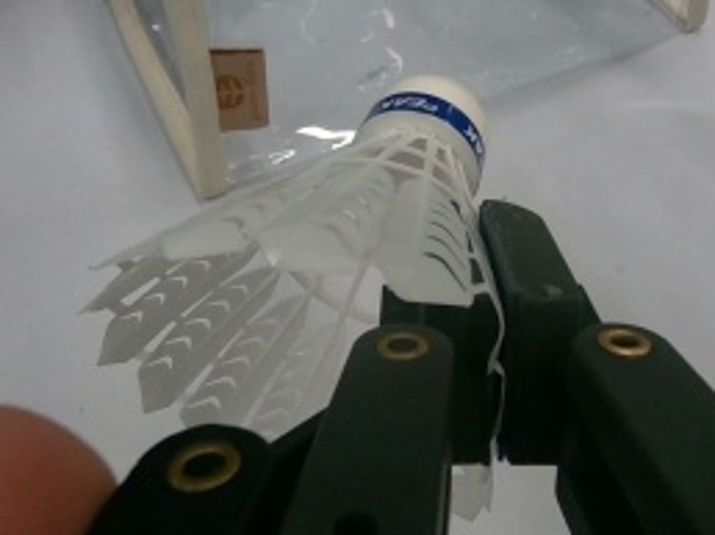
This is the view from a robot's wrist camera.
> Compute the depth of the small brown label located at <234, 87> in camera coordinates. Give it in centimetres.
20.3 cm
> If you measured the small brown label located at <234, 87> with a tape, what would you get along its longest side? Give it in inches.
1.1 in
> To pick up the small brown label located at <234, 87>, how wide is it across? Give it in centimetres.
1.6 cm
